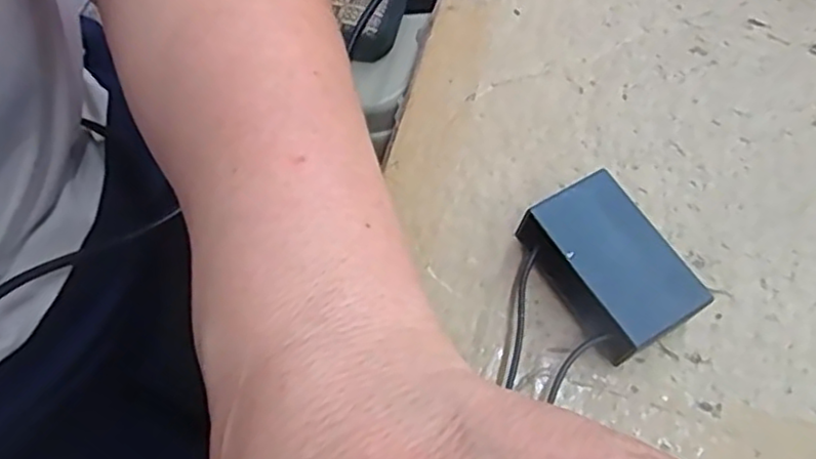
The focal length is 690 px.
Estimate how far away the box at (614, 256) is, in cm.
19.5
